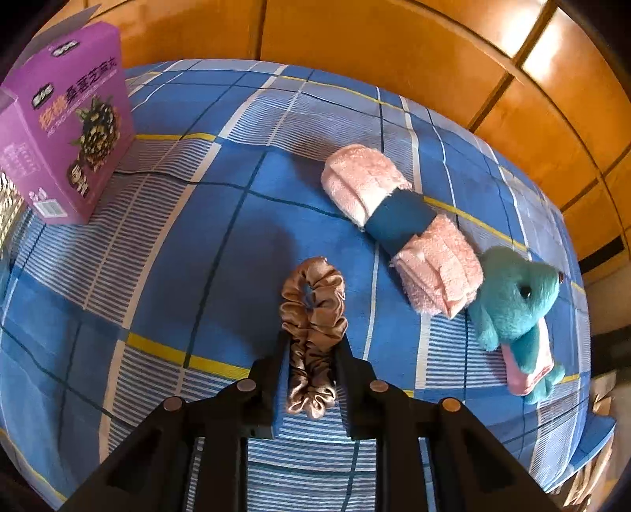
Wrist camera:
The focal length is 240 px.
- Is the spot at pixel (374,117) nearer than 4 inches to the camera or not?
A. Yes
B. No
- B
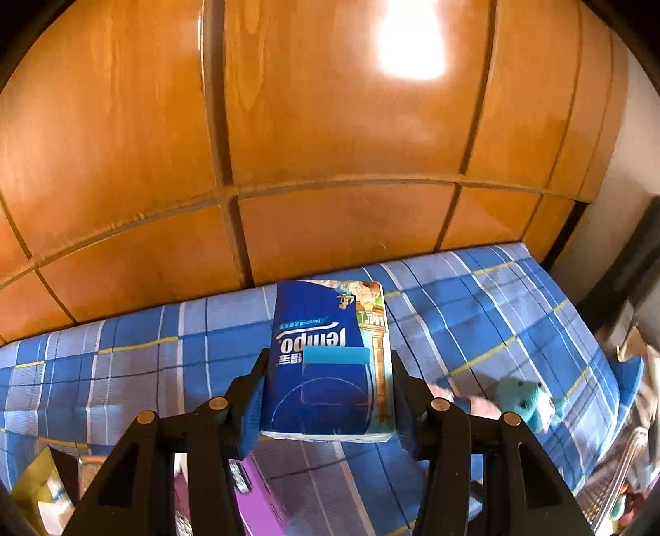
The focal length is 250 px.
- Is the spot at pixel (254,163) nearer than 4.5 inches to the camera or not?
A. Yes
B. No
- B
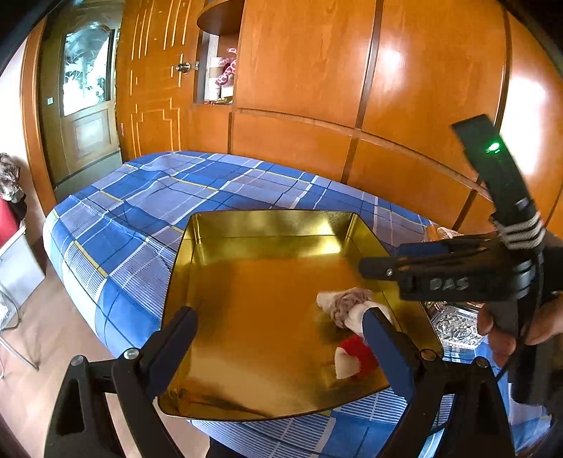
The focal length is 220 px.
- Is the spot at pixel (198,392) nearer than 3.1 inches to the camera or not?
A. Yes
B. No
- B
